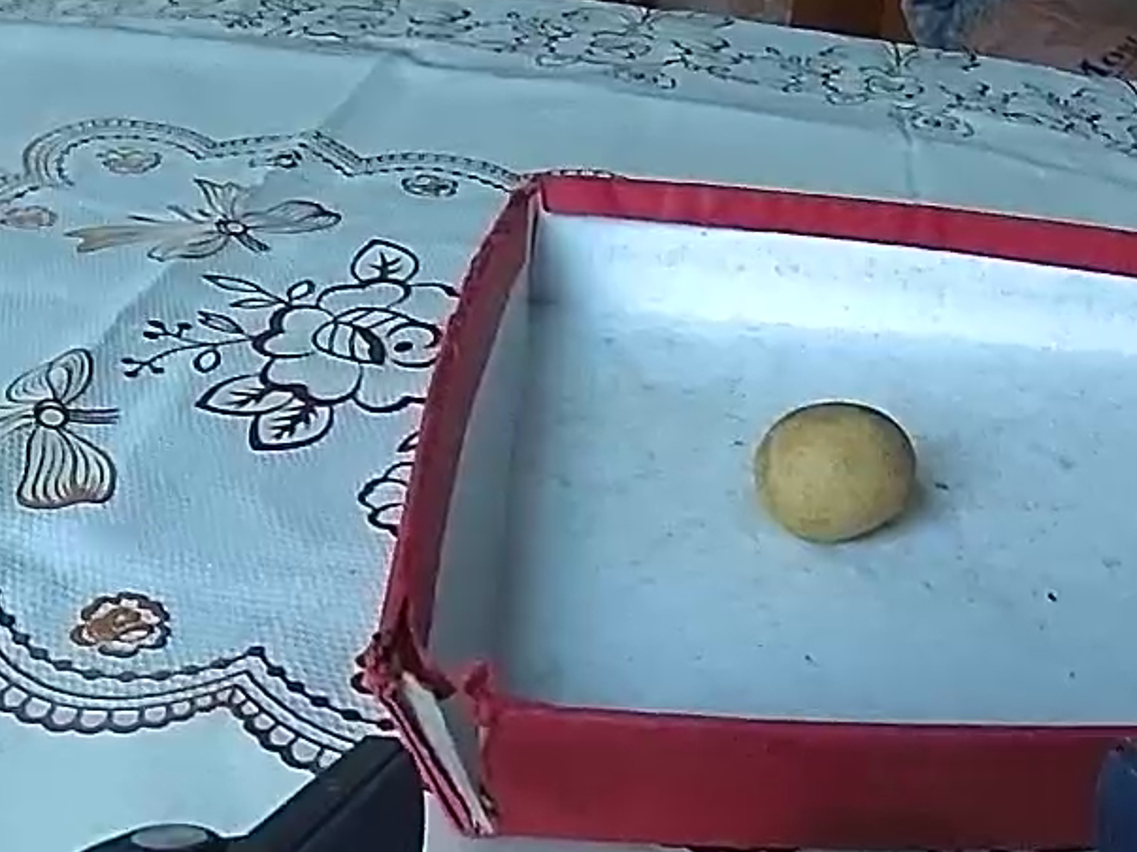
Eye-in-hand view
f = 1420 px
[request] To pick up the small tan round fruit at pixel (834,466), how wide is it across? [mm] Roughly is fine. Number only.
[reply] 31
[request] depth of the small tan round fruit at pixel (834,466)
[mm] Roughly is fine. Number only.
[reply] 272
